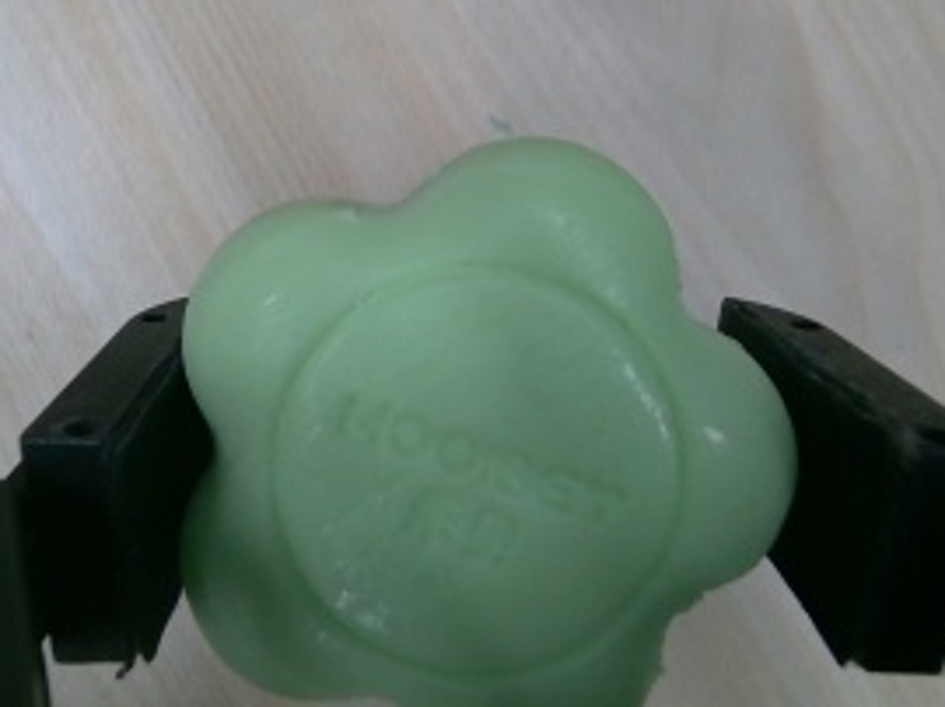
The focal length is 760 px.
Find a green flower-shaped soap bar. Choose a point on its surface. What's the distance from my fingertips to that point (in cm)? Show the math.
Where the fingertips would meet: at (450, 330), depth ~ 11.2 cm
Green flower-shaped soap bar: at (502, 470), depth ~ 6.6 cm
Ahead = object depth - fingertip depth = 6.6 - 11.2 = -4.6 cm
Right of the fingertips ~ 0.1 cm
Down from the fingertips ~ 0.9 cm
Distance = sqrt(ahead**2 + right**2 + down**2) = sqrt((-4.6)**2 + 0.1**2 + 0.9**2) = 4.7 cm
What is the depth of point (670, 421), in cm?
6.5
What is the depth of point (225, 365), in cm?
7.1
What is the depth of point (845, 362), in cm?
7.9
